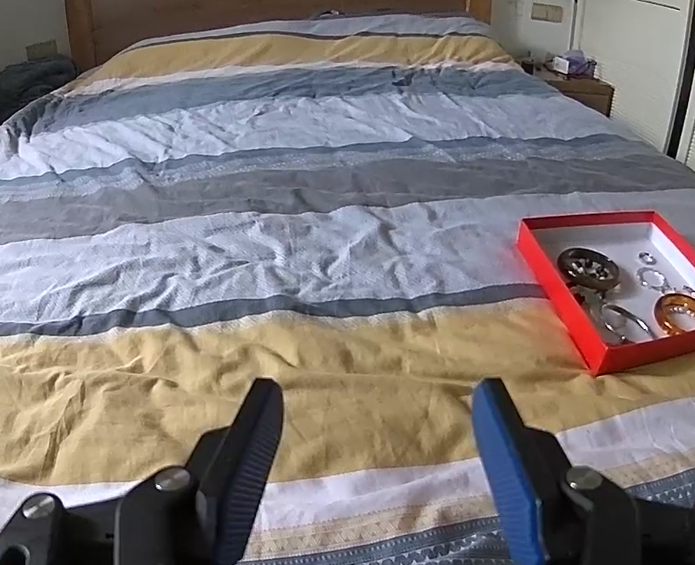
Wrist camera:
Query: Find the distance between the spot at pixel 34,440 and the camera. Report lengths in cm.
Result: approximately 31.6 cm
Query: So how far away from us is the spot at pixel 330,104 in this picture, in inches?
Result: approximately 40.1 in
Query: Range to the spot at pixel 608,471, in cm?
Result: approximately 27.9 cm
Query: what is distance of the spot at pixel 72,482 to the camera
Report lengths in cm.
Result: approximately 29.0 cm
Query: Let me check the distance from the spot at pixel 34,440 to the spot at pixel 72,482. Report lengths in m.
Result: approximately 0.062 m
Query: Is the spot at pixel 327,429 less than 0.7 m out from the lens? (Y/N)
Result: Y
